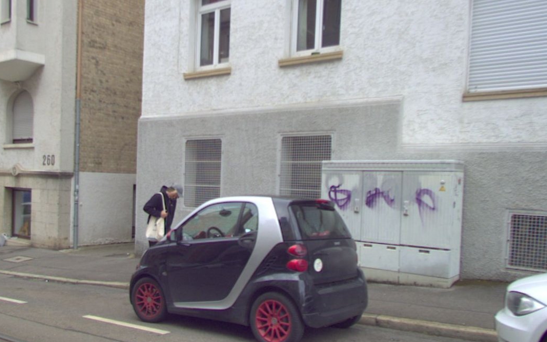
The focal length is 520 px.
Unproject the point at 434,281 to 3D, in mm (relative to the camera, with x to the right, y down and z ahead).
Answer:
(2224, 1513, 7675)

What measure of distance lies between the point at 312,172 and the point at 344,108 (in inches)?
55.7

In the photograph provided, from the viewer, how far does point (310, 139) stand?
9.87m

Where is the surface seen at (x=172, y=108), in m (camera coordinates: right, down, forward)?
(-2.22, -1.34, 11.36)

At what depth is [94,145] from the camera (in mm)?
14619

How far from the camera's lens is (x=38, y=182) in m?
14.2

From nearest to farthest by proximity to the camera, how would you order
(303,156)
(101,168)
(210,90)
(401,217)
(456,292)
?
(456,292), (401,217), (303,156), (210,90), (101,168)

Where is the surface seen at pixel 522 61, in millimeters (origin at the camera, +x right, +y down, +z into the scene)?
(3415, -1468, 7960)

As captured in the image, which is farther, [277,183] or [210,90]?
[210,90]

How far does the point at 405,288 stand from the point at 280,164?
123 inches

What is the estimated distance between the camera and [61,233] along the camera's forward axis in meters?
13.7

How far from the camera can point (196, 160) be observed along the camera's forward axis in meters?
11.3

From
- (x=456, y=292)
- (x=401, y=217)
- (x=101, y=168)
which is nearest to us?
(x=456, y=292)

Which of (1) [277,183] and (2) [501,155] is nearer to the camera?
(2) [501,155]

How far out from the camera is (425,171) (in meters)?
7.80

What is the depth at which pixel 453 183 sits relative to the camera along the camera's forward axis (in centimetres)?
760

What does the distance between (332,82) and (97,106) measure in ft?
26.6

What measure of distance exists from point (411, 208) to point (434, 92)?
1.80 m

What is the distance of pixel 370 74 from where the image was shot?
8.95 m

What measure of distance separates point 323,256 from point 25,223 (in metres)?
13.1

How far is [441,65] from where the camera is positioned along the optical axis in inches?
331

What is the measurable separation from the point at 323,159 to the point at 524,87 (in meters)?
3.32
